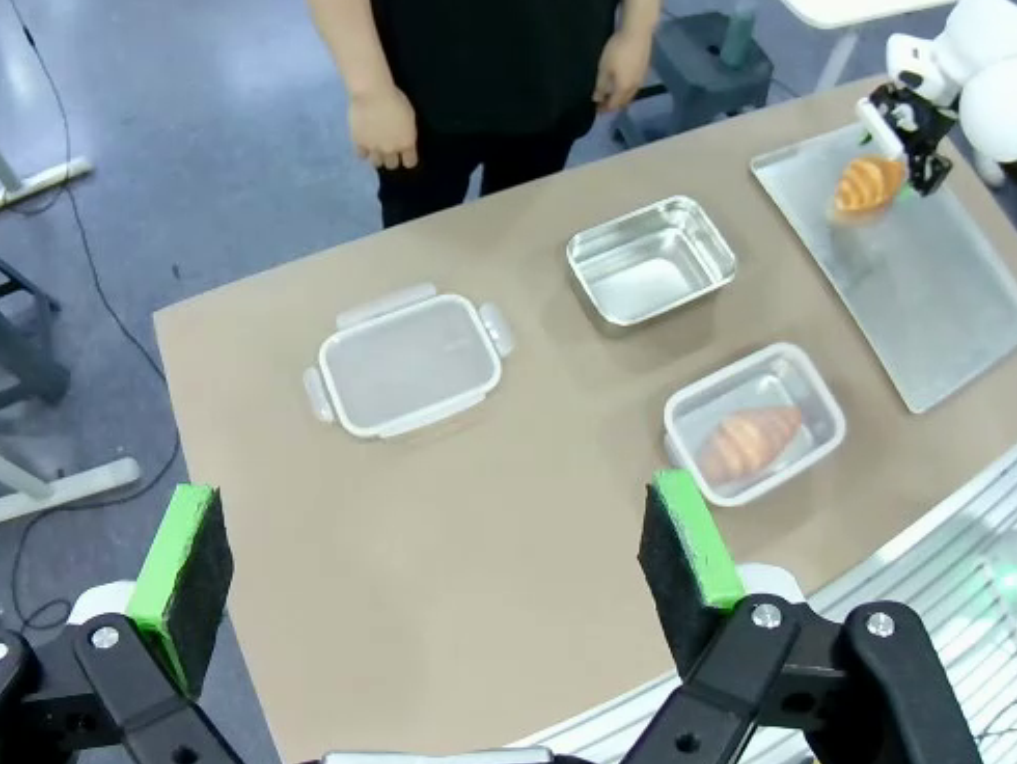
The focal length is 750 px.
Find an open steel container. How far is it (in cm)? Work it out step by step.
Pixel: (650, 260)
Endpoints: (582, 290), (720, 231)
Span in pixels = sqrt((720 - 582)^2 + (290 - 231)^2) = 150 px
Actual span: about 18.4 cm
Distance = focal length * actual span / span in pixels = 750 * 18.4 / 150 = 92.0 cm
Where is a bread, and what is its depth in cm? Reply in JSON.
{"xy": [864, 185], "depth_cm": 90.2}
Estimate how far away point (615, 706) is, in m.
0.71
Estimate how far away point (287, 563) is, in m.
0.73
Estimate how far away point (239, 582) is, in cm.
72.2
